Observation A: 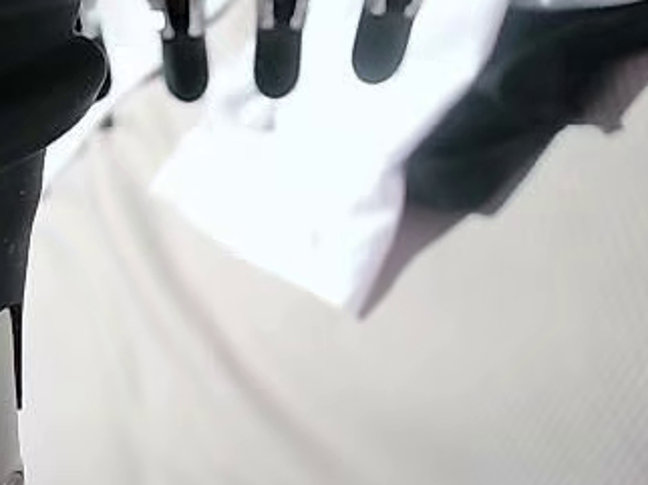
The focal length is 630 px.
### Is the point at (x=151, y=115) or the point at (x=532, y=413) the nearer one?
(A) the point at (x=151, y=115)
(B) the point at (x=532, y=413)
(B) the point at (x=532, y=413)

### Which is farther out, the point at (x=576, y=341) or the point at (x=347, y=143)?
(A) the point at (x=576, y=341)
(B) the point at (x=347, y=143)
(B) the point at (x=347, y=143)

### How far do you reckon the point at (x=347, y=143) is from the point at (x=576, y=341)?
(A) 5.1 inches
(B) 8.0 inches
(A) 5.1 inches

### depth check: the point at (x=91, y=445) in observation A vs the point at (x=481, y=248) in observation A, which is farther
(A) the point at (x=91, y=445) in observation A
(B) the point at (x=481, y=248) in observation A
(A) the point at (x=91, y=445) in observation A

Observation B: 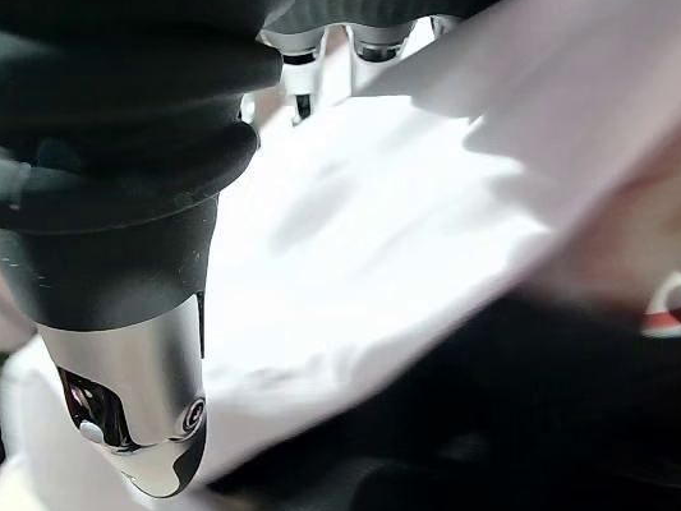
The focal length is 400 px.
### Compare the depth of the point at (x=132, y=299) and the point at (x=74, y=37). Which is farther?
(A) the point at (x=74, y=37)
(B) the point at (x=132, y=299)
(B) the point at (x=132, y=299)

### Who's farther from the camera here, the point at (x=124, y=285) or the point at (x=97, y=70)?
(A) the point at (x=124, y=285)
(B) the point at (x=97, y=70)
(A) the point at (x=124, y=285)

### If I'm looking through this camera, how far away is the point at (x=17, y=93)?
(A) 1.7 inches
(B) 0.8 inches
(A) 1.7 inches

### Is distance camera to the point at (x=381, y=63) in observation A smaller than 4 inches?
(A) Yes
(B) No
(B) No

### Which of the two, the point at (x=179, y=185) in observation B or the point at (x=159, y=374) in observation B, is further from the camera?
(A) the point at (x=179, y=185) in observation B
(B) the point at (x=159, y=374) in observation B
(B) the point at (x=159, y=374) in observation B

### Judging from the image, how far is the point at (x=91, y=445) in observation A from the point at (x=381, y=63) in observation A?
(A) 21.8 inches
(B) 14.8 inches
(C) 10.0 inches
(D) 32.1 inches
(B) 14.8 inches

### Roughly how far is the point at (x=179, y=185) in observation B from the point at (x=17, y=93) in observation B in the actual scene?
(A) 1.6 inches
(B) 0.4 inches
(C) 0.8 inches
(C) 0.8 inches

